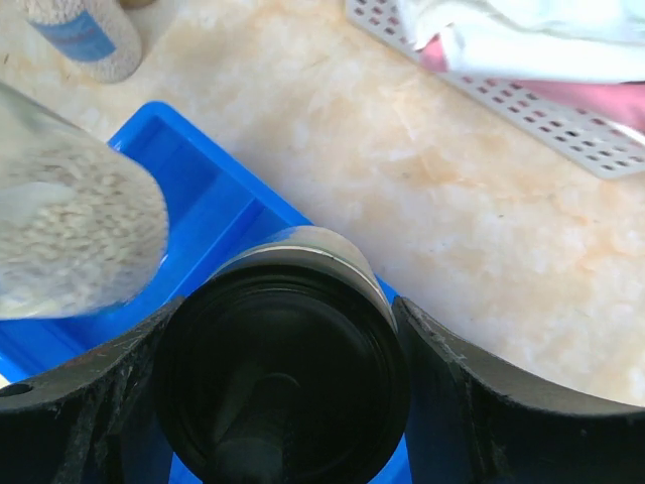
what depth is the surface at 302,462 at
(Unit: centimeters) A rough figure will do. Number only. 10
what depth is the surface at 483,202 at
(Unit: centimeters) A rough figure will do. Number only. 38
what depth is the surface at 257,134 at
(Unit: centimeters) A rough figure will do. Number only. 37
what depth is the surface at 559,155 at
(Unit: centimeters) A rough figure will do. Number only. 38
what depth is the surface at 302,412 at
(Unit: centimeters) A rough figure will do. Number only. 10
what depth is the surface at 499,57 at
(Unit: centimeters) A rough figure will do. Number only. 25
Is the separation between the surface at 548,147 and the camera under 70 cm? yes
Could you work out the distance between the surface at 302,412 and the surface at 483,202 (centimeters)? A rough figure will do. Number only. 32
